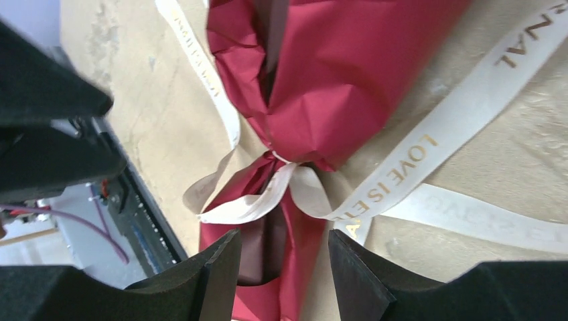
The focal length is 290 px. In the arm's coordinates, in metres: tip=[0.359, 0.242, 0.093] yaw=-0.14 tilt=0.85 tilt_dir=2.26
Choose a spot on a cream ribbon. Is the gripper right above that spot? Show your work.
Cream ribbon: pixel (393, 195)
Where the gripper would land: (358, 196)
Gap right in the picture ≈ 0.024 m
Gap up in the picture ≈ 0.005 m
Picture right, in the arm's axes = (cos(yaw), sin(yaw)) = (cos(-0.14), sin(-0.14)) = (0.990, -0.140)
Picture up, in the arm's axes = (-sin(yaw), cos(yaw)) = (0.140, 0.990)
Move = gap right × picture right + gap up × picture up = 0.024 × (0.990, -0.140) + 0.005 × (0.140, 0.990) = (0.024, 0.002) m
Target = tip + move = (0.359, 0.242) + (0.024, 0.002) = (0.383, 0.244) m
Length of the move = √(0.024² + 0.002²) = 0.024 m
Lined up (within 0.02 m)? 0.024 ≥ 0.02, so no
